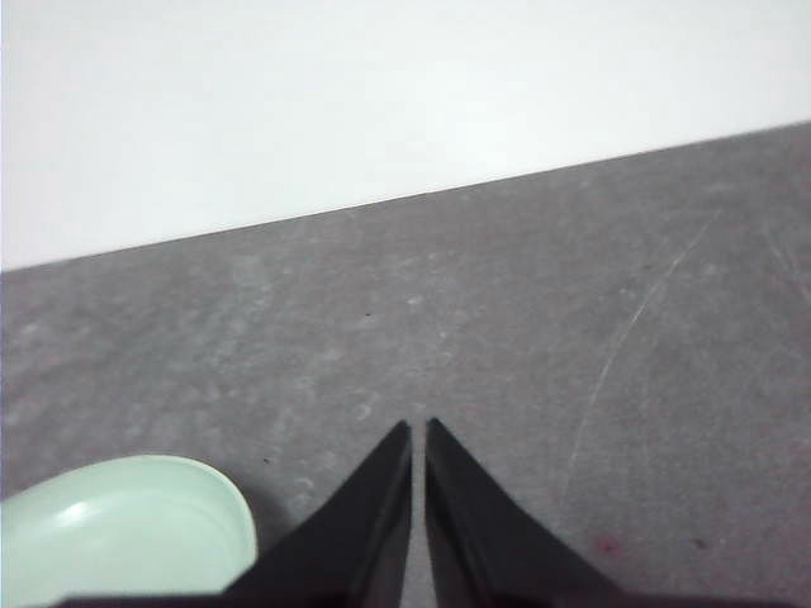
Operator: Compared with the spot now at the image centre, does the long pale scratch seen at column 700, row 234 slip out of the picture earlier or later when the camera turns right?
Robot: Later
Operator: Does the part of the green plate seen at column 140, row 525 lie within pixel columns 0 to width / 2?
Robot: Yes
